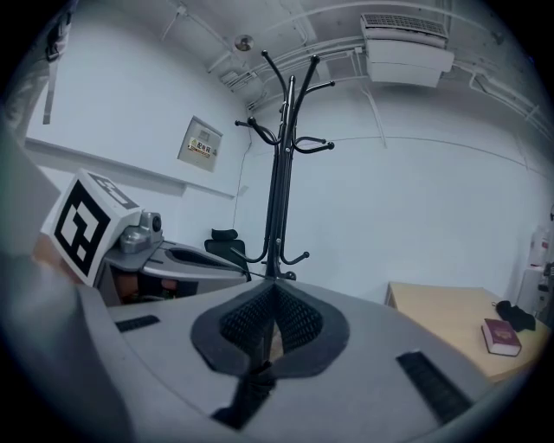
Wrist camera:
From the viewpoint, point <341, 132> is farther than point <357, 240> by approximately 6.6 inches.
